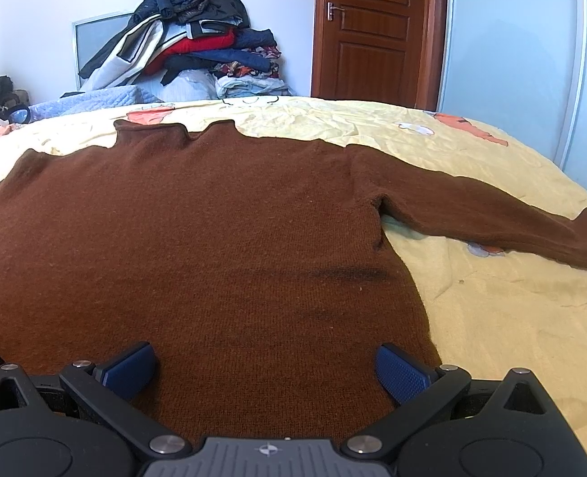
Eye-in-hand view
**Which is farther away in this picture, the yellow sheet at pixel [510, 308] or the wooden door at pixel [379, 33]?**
the wooden door

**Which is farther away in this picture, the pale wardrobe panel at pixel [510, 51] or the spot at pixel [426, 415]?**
the pale wardrobe panel at pixel [510, 51]

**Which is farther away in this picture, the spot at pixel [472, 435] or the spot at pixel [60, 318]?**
the spot at pixel [60, 318]

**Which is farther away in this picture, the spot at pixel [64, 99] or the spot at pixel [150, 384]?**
the spot at pixel [64, 99]

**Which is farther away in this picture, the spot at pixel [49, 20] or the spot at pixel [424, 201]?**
the spot at pixel [49, 20]

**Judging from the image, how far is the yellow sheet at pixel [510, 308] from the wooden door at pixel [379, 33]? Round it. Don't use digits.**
two hundred forty-seven centimetres

